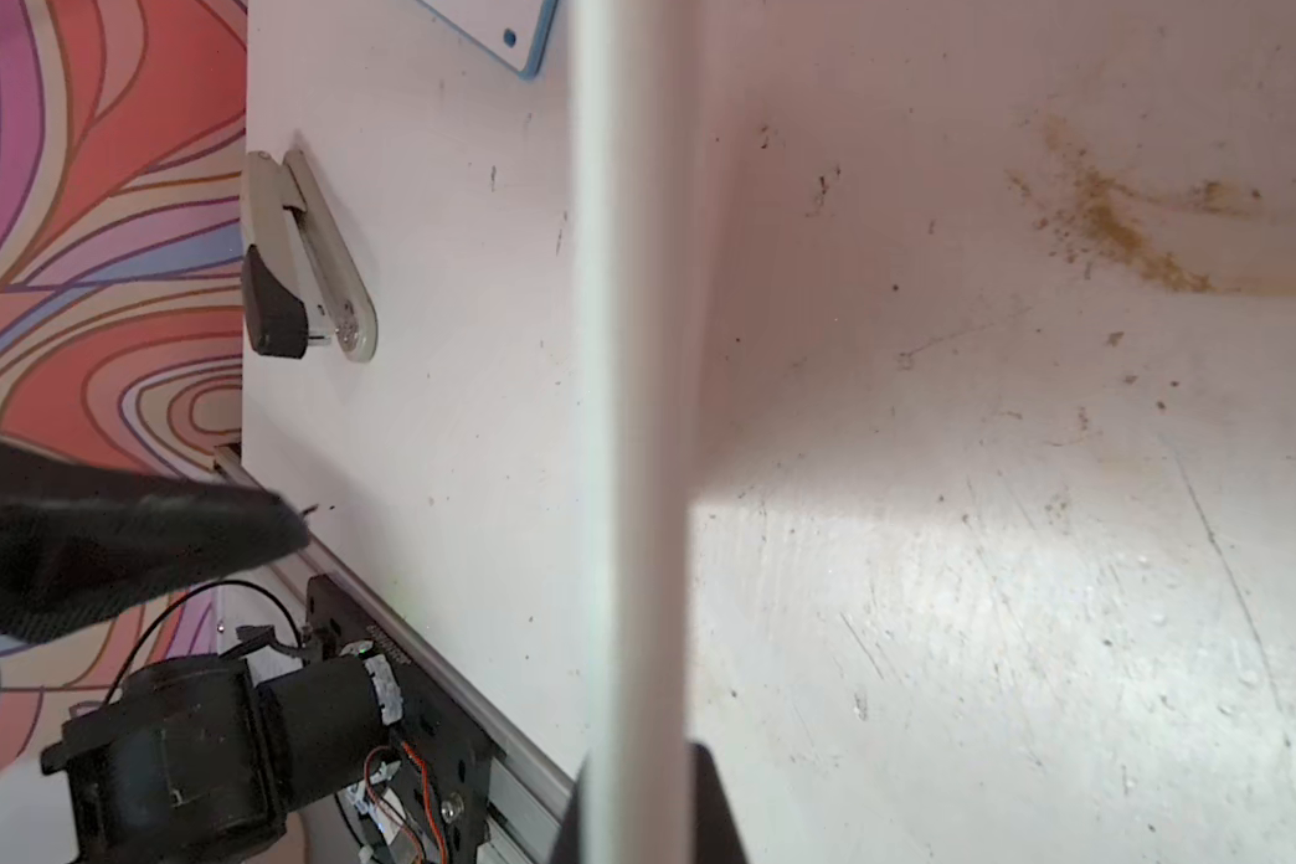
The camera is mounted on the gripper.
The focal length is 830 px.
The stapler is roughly 2.3 inches across.
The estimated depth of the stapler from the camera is 18.9 inches.
